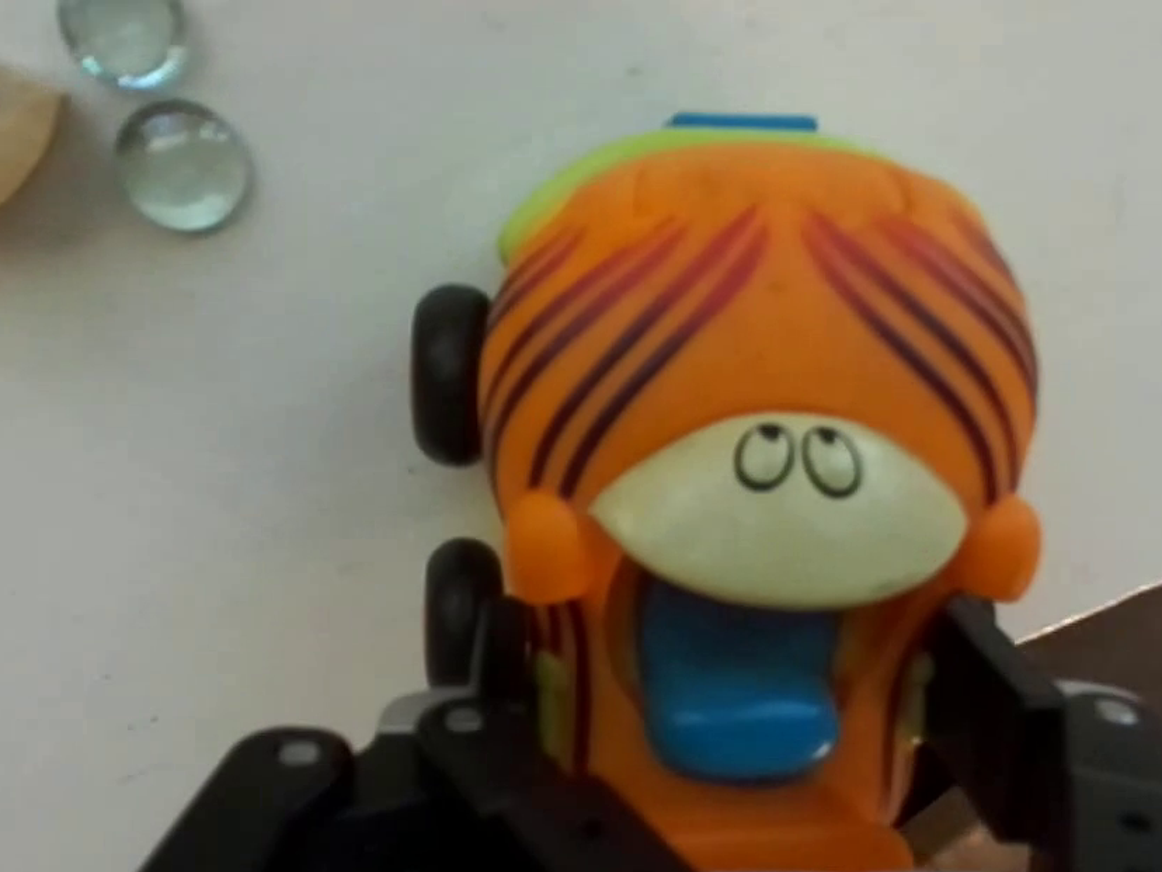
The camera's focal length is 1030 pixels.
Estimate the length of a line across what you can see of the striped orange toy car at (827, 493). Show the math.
True size ≈ 6.9 cm
Opposite edges: (496, 499), (1015, 490)
Size in the image = √((1015 - 496)² + (499 - 490)²) = 519 px
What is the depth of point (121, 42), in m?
0.162
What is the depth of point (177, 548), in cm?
19.7
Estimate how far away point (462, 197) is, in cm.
18.2
